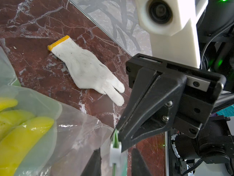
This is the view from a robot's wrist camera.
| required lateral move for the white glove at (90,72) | left |
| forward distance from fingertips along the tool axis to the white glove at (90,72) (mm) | 211 |
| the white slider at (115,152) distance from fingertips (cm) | 0.2 |
